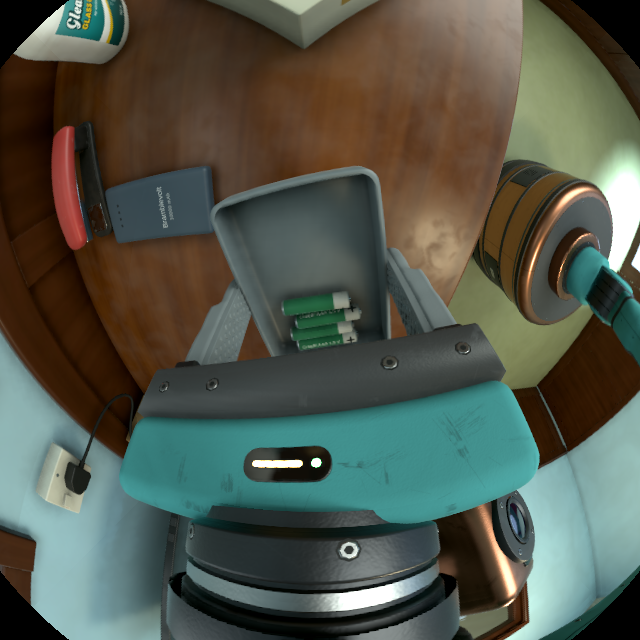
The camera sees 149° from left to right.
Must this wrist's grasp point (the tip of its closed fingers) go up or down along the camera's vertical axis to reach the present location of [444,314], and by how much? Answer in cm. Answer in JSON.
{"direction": "down", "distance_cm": 2.6}

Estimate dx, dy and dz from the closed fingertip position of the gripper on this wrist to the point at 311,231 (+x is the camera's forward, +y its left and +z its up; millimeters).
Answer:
(-16, 2, 23)

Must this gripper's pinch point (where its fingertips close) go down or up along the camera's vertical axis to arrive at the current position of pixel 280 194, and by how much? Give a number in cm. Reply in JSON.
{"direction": "up", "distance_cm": 4.0}

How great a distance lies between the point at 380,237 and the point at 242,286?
0.264ft

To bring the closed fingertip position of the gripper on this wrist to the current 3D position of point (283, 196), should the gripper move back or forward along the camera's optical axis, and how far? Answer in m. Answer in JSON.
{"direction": "back", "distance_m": 0.030}

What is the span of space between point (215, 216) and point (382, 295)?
10.7 centimetres

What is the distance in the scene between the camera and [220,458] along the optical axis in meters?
0.047

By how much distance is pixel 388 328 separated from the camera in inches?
6.15

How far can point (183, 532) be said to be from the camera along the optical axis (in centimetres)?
30.3

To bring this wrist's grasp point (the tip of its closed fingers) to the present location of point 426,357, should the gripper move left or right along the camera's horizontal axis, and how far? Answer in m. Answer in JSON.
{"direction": "right", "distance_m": 0.031}

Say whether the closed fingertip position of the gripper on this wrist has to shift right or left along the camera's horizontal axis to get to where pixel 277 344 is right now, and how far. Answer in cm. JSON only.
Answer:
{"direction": "left", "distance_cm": 2.9}

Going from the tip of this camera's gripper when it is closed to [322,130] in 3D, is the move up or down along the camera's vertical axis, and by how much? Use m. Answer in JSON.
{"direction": "up", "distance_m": 0.136}

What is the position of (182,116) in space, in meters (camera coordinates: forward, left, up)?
(0.145, 0.127, 0.188)

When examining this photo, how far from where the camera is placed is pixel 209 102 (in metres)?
0.141

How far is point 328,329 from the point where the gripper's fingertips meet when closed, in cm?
3.9

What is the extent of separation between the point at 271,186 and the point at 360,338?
121mm

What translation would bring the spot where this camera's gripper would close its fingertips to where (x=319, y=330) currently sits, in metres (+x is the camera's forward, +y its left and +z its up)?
(0.018, -0.003, -0.035)

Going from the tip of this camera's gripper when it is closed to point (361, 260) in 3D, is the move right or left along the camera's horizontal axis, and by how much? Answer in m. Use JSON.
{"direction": "right", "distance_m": 0.029}

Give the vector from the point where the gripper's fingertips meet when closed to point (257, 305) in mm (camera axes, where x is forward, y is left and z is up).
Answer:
(4, 37, -19)

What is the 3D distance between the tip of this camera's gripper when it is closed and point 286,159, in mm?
123
